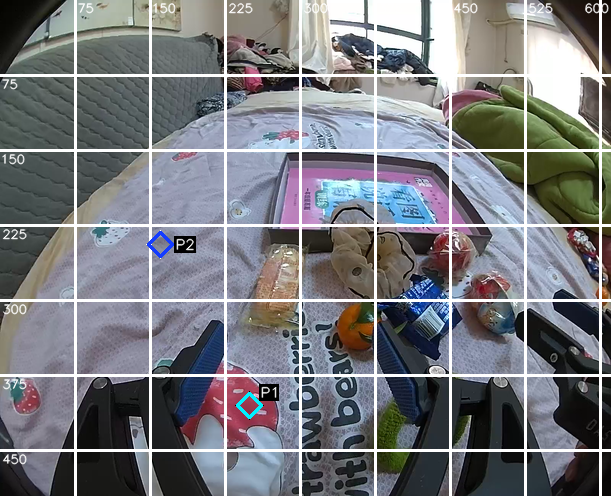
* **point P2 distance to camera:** 27.6cm
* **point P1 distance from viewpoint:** 15.0cm
